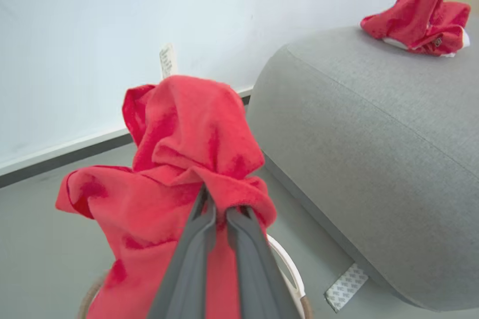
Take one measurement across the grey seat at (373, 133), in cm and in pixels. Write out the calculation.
Actual size ≈ 47.2 cm
Edge pixels: (373, 39), (373, 278)
Size in the image = 278 - 39 = 239 px
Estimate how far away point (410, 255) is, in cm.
32.7
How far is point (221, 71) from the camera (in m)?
0.681
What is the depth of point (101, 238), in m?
0.495
